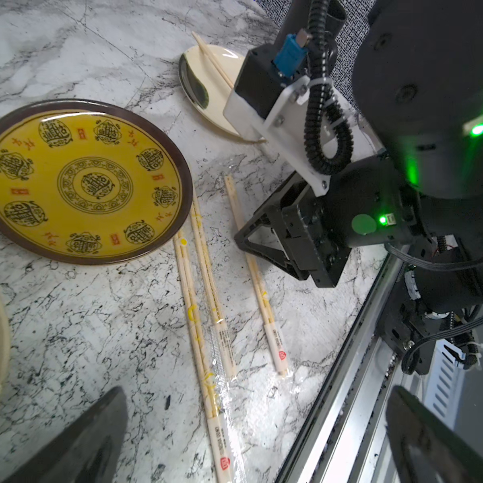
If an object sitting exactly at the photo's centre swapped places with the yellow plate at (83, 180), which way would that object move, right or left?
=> left
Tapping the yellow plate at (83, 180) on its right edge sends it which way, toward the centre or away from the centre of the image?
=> away from the centre
